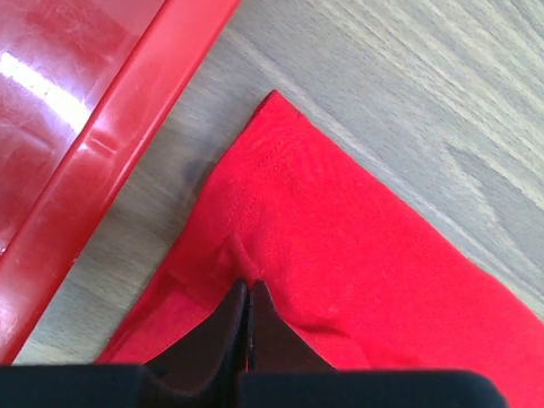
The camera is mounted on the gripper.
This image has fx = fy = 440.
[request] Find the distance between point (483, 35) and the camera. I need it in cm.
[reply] 22.0 centimetres
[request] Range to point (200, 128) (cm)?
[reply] 18.3 centimetres
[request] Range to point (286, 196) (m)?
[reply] 0.195 metres
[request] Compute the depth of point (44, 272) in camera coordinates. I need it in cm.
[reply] 12.5 centimetres
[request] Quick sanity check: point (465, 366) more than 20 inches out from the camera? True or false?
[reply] False
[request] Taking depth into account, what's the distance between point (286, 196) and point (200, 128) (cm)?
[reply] 4.6 centimetres
